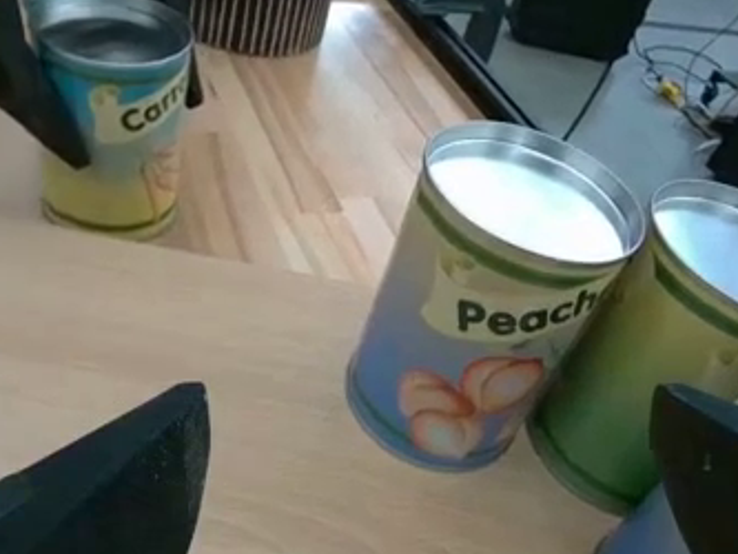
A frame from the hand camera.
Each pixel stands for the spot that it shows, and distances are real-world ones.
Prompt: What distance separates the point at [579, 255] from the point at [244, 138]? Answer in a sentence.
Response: distance from the point at [579, 255] to the point at [244, 138] is roughly 29.4 cm

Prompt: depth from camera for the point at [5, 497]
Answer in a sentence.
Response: Relative to the camera, the point at [5, 497] sits at a depth of 6.8 cm.

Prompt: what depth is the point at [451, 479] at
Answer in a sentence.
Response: The camera is separated from the point at [451, 479] by 24.7 cm.

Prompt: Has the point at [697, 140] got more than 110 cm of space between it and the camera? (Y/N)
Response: Y

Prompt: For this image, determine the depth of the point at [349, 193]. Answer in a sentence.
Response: The estimated depth of the point at [349, 193] from the camera is 42.9 cm.

